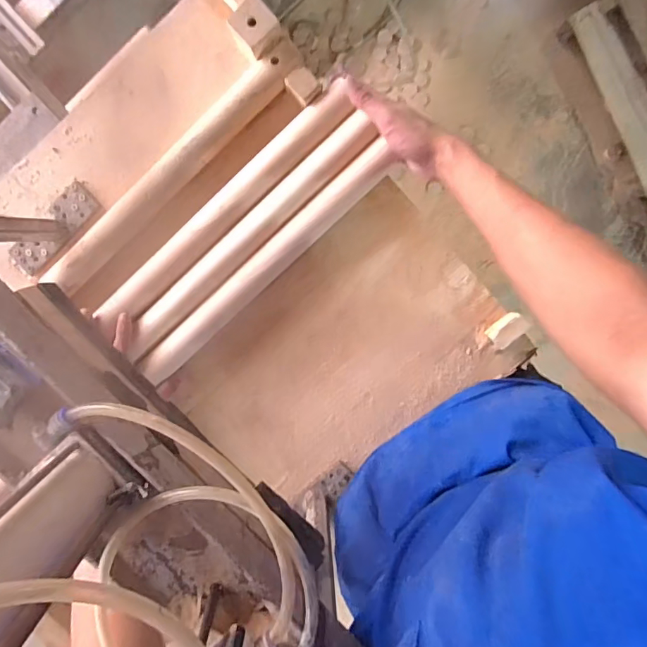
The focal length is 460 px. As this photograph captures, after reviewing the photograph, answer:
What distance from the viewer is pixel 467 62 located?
131.7cm

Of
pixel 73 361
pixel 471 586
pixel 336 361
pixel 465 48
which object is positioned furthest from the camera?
pixel 465 48

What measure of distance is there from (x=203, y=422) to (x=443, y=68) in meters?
1.25

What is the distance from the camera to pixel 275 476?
0.62m

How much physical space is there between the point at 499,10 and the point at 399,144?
3.808 ft

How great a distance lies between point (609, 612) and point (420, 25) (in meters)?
1.48

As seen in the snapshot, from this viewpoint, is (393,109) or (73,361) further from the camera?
(393,109)

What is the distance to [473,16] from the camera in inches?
50.22

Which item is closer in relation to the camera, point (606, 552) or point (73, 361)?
point (606, 552)

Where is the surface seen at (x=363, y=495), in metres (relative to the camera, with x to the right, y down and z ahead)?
(0.045, 0.197, 0.551)

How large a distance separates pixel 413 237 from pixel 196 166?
0.28m

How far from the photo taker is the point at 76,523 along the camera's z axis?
0.882ft

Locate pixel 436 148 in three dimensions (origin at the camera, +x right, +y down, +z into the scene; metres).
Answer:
(0.114, -0.178, 0.456)

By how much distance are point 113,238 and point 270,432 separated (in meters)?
0.32

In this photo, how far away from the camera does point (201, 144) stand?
0.51 metres

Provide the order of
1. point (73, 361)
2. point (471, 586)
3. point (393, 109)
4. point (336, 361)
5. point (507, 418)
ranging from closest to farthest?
point (471, 586) → point (73, 361) → point (393, 109) → point (507, 418) → point (336, 361)

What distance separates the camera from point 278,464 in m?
0.62

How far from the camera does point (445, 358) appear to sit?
60.7 cm

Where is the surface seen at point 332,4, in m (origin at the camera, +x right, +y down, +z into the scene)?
(0.024, -0.924, 1.257)

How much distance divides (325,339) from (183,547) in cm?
30.3

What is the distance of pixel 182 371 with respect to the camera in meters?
0.59

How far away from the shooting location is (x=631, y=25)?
1236mm

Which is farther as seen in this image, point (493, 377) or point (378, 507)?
point (493, 377)
